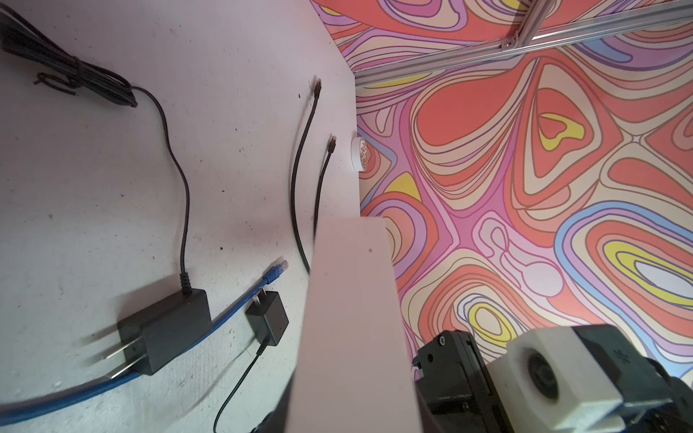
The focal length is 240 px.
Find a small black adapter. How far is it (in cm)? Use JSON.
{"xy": [162, 329], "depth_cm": 16.6}
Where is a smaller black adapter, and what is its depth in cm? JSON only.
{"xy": [265, 313], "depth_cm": 26.9}
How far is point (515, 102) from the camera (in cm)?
65.4
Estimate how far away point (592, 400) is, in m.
0.096
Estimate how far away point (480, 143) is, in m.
0.680
